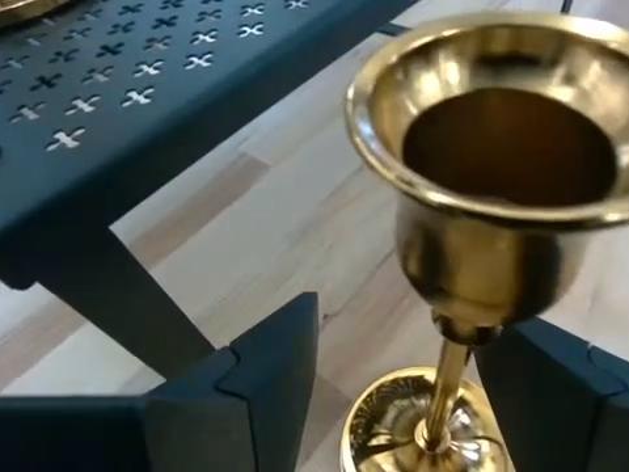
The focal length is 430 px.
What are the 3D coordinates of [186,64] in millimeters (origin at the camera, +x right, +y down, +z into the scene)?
(-31, -42, 108)

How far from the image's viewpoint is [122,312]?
0.343 ft

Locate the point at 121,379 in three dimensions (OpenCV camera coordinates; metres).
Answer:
(-0.091, 0.068, 0.210)

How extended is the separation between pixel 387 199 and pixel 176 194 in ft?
0.459

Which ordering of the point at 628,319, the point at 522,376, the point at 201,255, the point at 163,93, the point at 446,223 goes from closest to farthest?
1. the point at 446,223
2. the point at 522,376
3. the point at 163,93
4. the point at 628,319
5. the point at 201,255

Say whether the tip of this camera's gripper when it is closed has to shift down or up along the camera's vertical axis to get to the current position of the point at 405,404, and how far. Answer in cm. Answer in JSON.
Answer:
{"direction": "down", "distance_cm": 5.1}

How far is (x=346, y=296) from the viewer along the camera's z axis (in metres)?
0.224

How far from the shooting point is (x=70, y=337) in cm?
23.0

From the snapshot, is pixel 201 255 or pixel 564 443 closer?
pixel 564 443

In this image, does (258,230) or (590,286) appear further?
(258,230)

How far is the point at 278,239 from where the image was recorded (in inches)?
10.06

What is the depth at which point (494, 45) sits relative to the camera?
6.3cm

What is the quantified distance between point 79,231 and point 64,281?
11 millimetres

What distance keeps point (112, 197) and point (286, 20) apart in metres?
0.067

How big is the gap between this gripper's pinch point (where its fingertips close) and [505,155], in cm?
5.2

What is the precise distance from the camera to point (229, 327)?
0.220 meters

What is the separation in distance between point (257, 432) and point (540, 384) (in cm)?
4.7

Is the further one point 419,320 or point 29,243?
point 419,320

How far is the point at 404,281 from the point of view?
22.5cm

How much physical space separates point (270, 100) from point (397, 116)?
0.176 ft

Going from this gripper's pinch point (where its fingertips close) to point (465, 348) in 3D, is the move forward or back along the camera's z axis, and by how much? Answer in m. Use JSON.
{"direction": "back", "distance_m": 0.026}

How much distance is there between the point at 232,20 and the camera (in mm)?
120

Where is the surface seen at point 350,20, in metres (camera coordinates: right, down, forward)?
(0.010, -0.061, 0.120)

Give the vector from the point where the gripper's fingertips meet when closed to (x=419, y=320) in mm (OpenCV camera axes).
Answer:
(32, 22, 101)

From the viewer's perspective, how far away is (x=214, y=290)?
23.7cm

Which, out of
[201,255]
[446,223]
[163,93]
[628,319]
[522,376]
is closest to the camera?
[446,223]
